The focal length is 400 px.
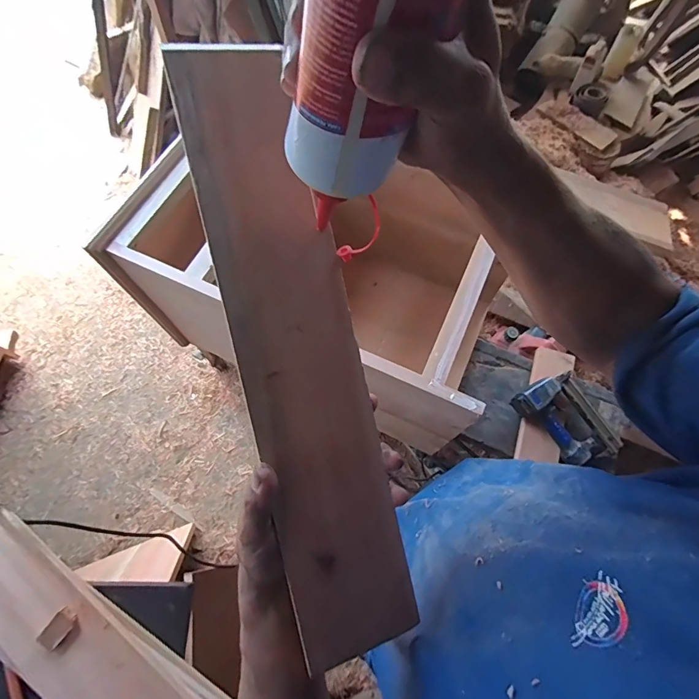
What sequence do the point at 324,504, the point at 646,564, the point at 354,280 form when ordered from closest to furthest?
the point at 646,564, the point at 324,504, the point at 354,280

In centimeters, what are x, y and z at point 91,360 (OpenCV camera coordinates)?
(-100.4, 4.2, 156.1)

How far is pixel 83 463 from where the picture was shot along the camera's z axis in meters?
1.424

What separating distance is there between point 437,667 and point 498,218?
12.22 inches

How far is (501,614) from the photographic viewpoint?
0.271m

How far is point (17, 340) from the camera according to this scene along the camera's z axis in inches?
62.78

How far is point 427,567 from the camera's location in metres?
0.386

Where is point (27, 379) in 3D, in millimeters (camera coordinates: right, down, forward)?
(-1218, 113, 1522)

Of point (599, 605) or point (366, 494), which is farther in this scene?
point (366, 494)

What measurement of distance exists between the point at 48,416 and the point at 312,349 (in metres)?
1.593

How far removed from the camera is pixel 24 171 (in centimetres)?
203.6

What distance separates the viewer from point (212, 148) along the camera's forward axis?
0.931 feet

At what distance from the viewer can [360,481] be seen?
312mm

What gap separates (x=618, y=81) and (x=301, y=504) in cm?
261.7

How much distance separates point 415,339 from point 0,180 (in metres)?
2.268

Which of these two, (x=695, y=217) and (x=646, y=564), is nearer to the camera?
(x=646, y=564)

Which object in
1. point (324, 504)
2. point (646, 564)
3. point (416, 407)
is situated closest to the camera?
point (646, 564)

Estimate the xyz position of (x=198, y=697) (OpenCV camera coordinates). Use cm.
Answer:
(-16.8, 38.9, 45.0)

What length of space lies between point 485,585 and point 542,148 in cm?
163.6

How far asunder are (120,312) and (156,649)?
58.02 inches

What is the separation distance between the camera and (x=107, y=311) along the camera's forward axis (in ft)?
5.435

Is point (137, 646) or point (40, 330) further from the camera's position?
point (40, 330)

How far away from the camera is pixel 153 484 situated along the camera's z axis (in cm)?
141.5
